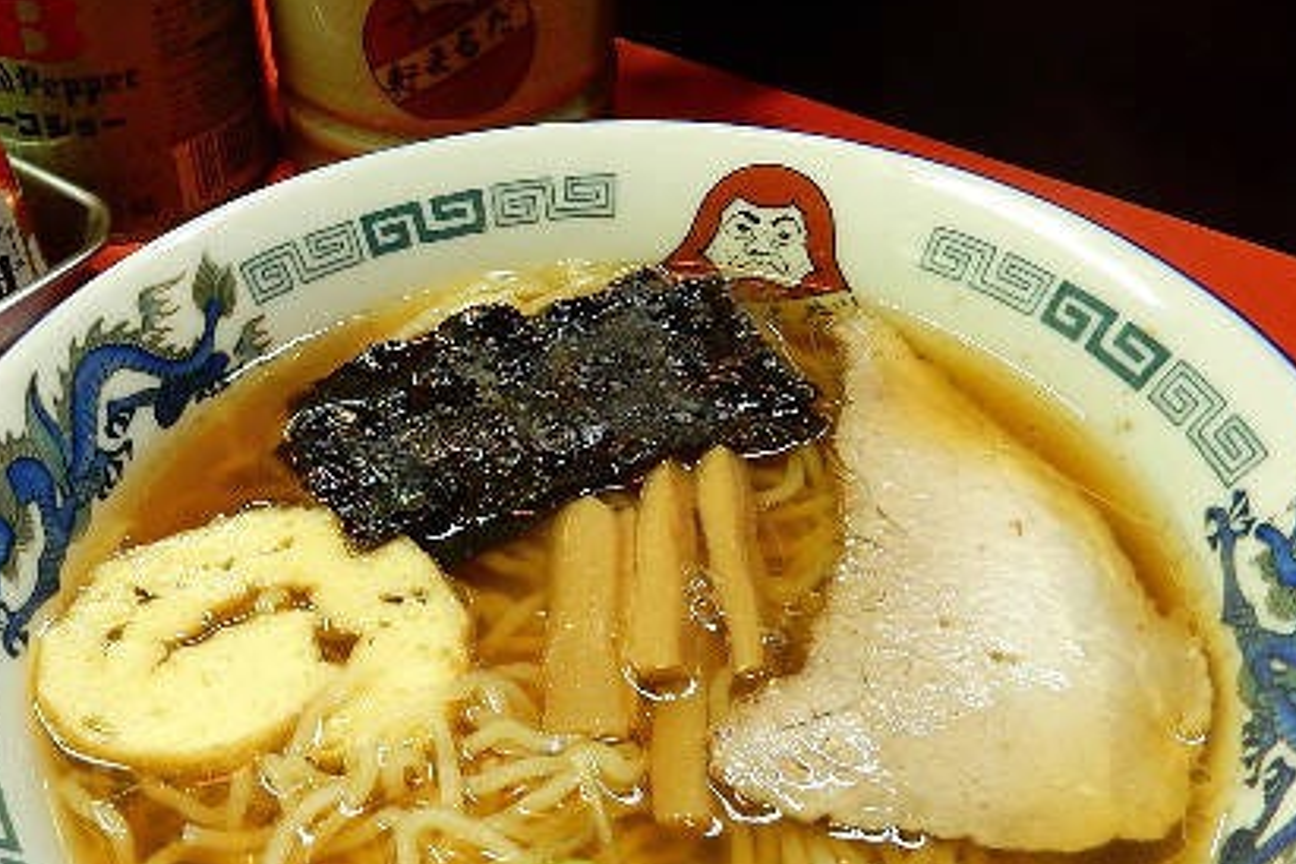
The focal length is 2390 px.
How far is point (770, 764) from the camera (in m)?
0.36
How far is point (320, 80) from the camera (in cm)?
48.2
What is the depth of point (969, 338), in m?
0.41
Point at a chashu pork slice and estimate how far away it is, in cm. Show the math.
Location: (972, 641)
Opposite edges: (840, 313), (1061, 849)
Size in pixels = √((1061 − 840)² + (849 − 313)²) = 580 px
Real size ≈ 8.9 cm
Distance = focal length × real size ÷ size in pixels = 2390 × 8.9 ÷ 580 = 36.7 cm
